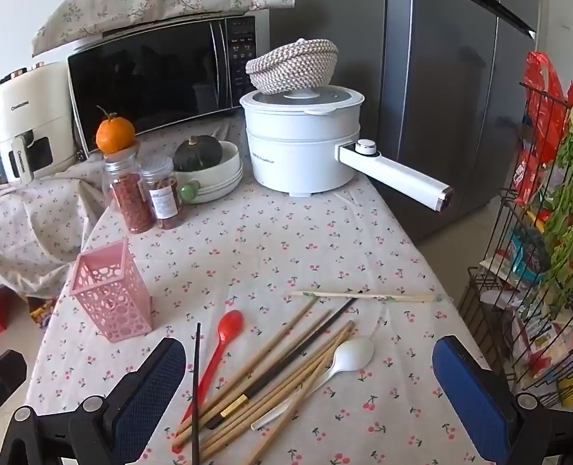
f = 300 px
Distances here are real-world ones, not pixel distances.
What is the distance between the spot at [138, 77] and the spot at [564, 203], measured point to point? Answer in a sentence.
From the spot at [138, 77] to the spot at [564, 203] it is 30.1 inches.
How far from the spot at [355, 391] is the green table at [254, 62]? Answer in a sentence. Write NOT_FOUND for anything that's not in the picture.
NOT_FOUND
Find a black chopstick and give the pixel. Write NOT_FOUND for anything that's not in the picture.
[196, 427]
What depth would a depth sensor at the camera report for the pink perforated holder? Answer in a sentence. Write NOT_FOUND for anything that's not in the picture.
The estimated depth of the pink perforated holder from the camera is 11.4 inches.
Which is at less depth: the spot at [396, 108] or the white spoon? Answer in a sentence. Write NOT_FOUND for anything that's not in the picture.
Checking the spot at [396, 108] against the white spoon, the one with less depth is the white spoon.
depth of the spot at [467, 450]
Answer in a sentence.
The range from the camera to the spot at [467, 450] is 7.3 inches.
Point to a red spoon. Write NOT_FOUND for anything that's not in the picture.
[222, 345]
